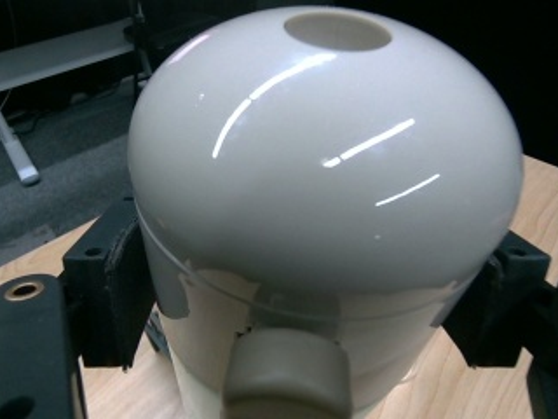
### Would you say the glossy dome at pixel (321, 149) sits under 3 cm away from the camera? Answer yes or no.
No.

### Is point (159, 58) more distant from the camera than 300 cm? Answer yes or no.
No.

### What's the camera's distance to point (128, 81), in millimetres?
2185 mm.

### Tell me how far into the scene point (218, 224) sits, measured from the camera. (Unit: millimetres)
52 mm.

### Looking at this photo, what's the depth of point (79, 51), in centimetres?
168.6 cm.

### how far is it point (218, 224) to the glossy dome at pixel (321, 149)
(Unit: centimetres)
1.7 cm.

